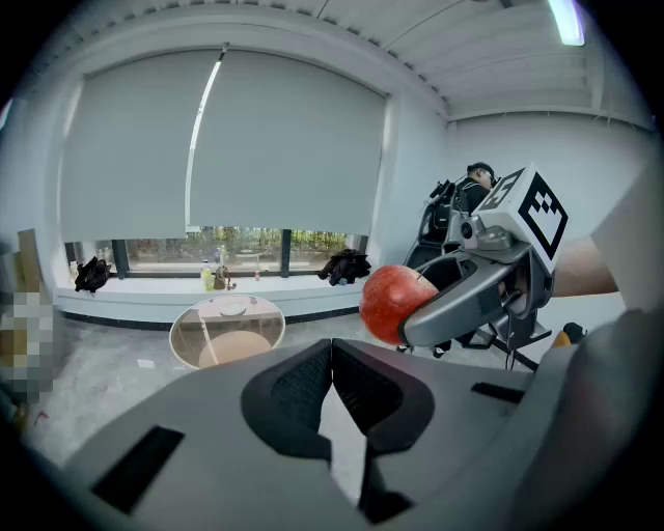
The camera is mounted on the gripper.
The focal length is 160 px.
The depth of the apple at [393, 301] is 0.13 m.
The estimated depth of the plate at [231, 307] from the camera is 0.93 m.
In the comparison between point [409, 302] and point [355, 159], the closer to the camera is point [409, 302].
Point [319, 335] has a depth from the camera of 1.55 m.
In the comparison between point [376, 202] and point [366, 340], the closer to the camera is point [366, 340].
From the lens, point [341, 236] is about 2.09 m away.
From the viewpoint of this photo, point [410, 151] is 1.61 m away.
